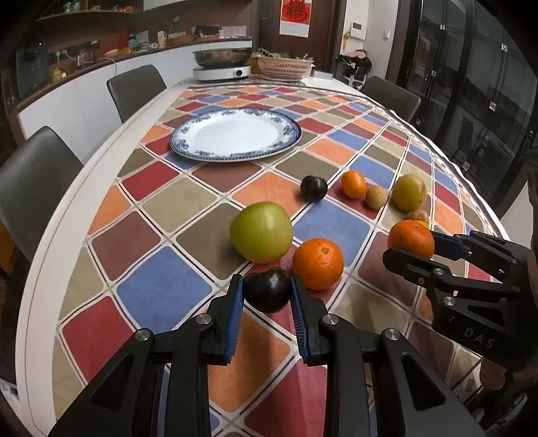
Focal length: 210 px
### What would the coordinates of the small dark plum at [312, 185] be in the camera's reference frame (x right, y down, z forward), in centimeters?
(4.8, -4.4, 20.7)

